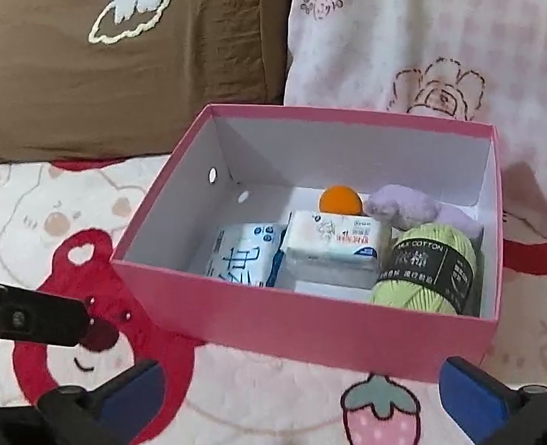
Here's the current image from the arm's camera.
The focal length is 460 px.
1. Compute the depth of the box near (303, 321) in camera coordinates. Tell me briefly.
I'd say 32.3 centimetres.
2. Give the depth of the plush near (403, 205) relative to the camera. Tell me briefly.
About 39.7 centimetres.
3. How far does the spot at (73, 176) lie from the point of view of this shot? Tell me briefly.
Close to 61.0 centimetres.
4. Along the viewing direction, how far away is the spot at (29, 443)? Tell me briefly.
The spot at (29, 443) sits about 7.8 centimetres away.
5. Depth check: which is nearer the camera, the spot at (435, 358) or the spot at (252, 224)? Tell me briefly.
The spot at (435, 358).
